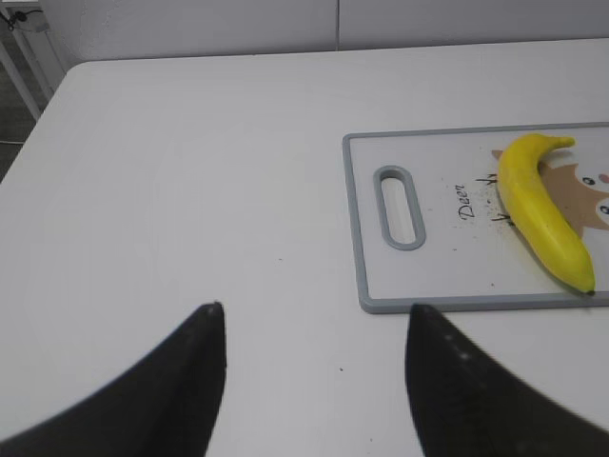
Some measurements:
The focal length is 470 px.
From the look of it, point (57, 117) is 595 mm from the camera.
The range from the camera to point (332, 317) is 391 mm.
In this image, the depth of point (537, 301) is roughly 390 mm.
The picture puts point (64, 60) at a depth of 680 mm.
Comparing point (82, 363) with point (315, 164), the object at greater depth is point (315, 164).
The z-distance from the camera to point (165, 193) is 496 mm.
